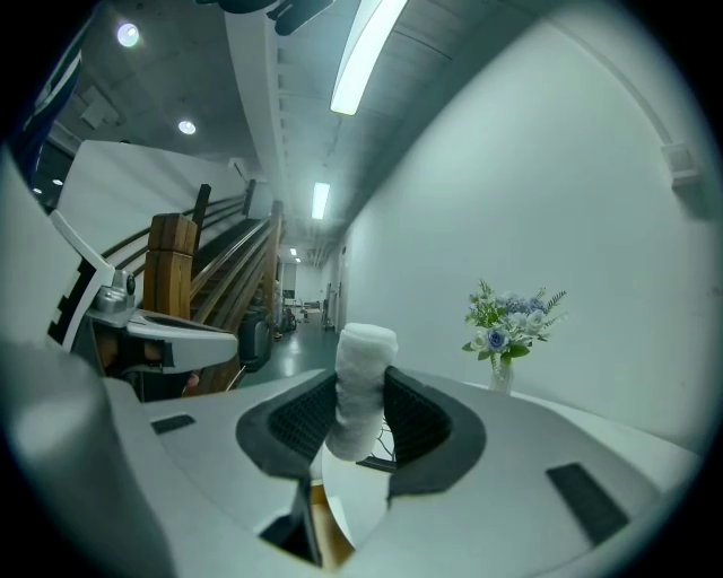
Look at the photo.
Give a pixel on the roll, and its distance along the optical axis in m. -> [365, 379], 0.10 m
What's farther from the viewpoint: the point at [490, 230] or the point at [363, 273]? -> point at [363, 273]
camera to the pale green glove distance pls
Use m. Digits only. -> no pale green glove in this image
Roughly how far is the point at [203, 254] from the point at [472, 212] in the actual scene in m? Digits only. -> 3.26
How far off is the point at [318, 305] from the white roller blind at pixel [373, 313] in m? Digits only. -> not found
